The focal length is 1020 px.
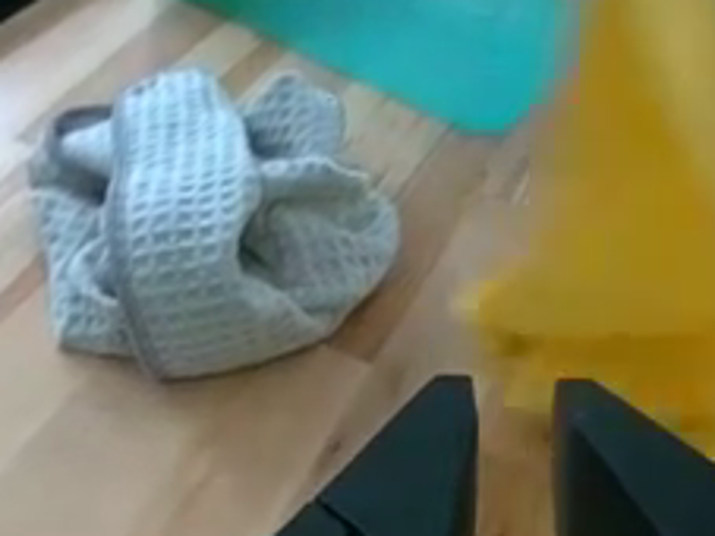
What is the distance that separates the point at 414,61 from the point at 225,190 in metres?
0.180

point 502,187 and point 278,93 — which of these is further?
point 502,187

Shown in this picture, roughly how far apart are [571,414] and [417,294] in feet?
1.111

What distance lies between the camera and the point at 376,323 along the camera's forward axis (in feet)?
1.365

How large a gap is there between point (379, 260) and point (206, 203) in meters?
0.079

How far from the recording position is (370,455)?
8.3cm

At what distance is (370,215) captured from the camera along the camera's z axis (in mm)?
421

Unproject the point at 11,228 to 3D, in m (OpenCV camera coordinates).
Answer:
(-0.146, -0.017, 0.446)

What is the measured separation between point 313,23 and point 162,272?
0.233m

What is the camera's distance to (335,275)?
15.60 inches

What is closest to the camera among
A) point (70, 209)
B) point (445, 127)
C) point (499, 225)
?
point (70, 209)

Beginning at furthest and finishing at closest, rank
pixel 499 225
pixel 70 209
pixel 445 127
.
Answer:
pixel 445 127 → pixel 499 225 → pixel 70 209

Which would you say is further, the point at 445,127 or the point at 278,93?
the point at 445,127

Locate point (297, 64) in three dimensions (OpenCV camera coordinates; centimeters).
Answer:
(-3.2, -11.1, 55.9)

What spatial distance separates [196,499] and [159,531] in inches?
0.66

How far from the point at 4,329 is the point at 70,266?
0.119ft

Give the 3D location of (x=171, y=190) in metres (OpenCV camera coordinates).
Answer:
(-0.065, -0.028, 0.370)

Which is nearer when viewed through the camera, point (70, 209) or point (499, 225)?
point (70, 209)

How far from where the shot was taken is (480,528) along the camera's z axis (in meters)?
0.346

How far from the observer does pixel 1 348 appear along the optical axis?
395mm

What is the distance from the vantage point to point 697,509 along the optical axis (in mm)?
72

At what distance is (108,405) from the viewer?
0.378 m

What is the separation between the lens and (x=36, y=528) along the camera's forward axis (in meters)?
0.339
